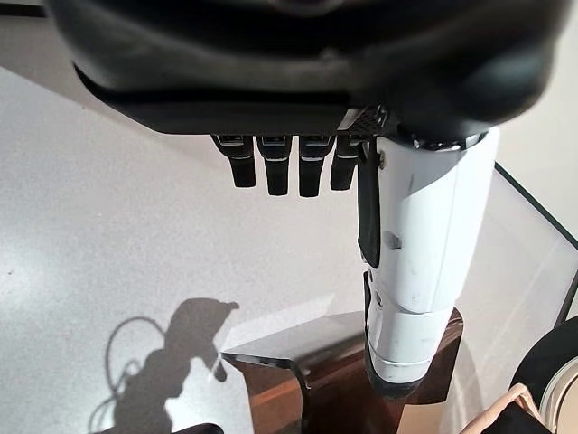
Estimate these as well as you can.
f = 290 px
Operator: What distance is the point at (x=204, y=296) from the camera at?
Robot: Approximately 64.4 cm
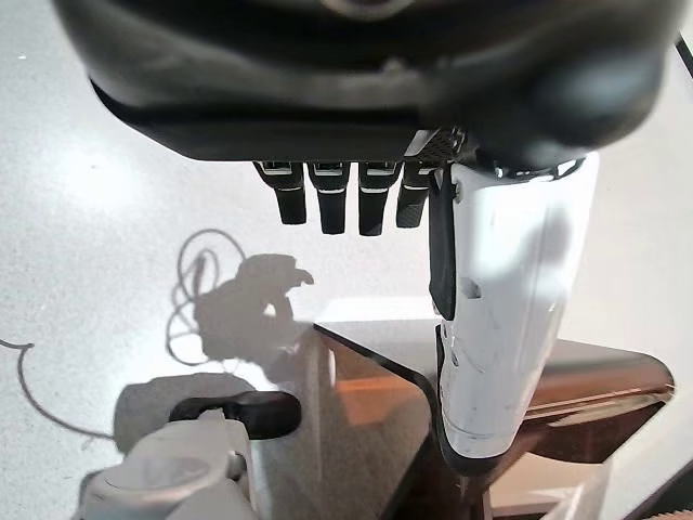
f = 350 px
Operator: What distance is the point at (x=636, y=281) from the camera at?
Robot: Approximately 90.6 cm
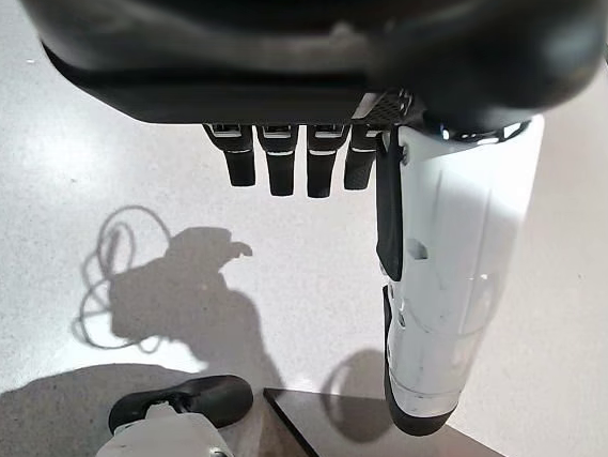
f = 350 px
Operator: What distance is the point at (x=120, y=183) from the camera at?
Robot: Approximately 52.3 cm
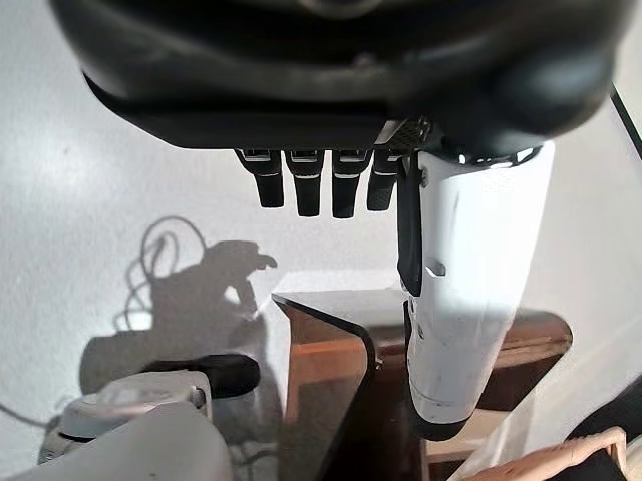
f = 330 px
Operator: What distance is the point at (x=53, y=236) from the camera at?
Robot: Approximately 49.4 cm
